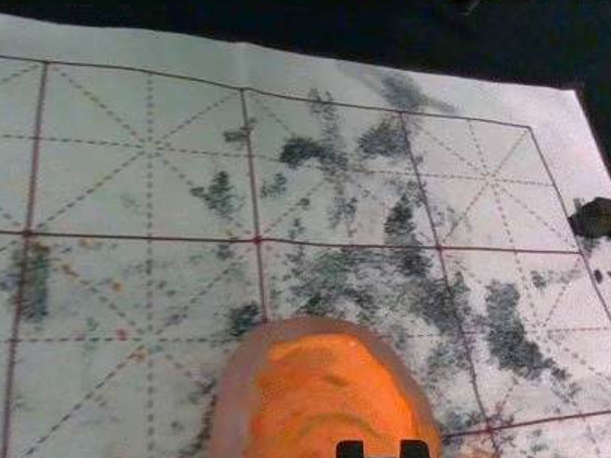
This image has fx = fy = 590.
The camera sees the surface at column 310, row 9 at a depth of 39.6 cm.
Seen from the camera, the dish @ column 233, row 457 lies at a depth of 21.3 cm.
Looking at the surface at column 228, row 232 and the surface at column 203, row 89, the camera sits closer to the surface at column 228, row 232.
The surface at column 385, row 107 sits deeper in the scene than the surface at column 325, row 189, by 5.0 cm.
